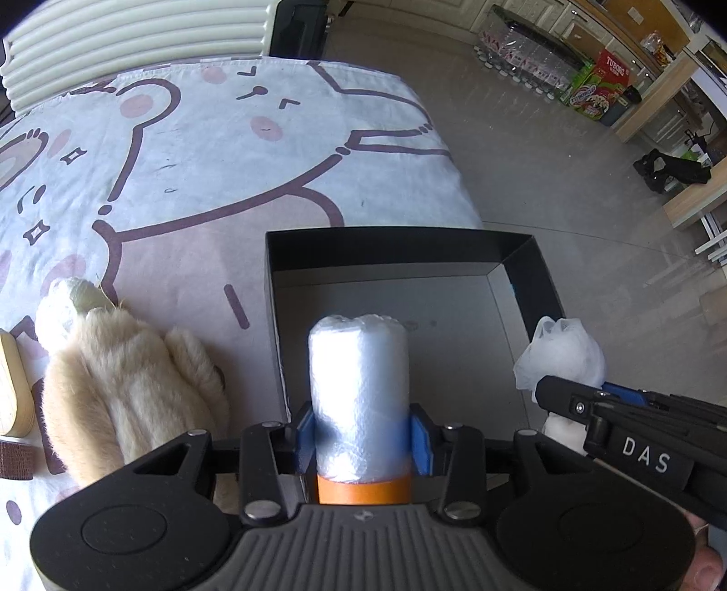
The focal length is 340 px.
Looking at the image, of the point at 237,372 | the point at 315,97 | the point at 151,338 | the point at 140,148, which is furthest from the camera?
the point at 315,97

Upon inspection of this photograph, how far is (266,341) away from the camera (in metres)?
0.220

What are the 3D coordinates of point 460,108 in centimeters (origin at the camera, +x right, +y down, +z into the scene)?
(25.6, -57.4, 71.5)

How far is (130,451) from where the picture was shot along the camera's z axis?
0.118 m

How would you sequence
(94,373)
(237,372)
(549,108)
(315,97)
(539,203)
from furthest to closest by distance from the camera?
(549,108) → (539,203) → (315,97) → (237,372) → (94,373)

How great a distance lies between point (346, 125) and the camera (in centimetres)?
31.6

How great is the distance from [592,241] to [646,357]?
1.054 ft

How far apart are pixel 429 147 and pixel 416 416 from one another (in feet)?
1.063

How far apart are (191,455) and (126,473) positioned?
0.064 feet

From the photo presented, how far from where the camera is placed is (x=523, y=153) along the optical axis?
719 millimetres

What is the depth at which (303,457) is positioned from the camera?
11.1 cm

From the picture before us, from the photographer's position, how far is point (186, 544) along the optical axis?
0.046 metres

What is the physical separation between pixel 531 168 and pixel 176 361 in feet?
2.830

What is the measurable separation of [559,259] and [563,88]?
3.242ft

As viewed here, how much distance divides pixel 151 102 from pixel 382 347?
39.3cm

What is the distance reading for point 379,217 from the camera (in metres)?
0.281

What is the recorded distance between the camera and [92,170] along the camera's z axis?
225 mm

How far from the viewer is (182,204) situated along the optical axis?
23.8 centimetres

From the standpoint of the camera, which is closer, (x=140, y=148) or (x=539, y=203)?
(x=140, y=148)

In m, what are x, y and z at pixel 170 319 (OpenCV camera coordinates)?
(-0.133, -0.007, 0.208)

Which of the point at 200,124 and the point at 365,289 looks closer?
the point at 365,289

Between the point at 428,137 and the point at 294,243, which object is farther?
the point at 428,137

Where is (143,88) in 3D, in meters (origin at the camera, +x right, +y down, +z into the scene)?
(-0.266, -0.295, 0.267)
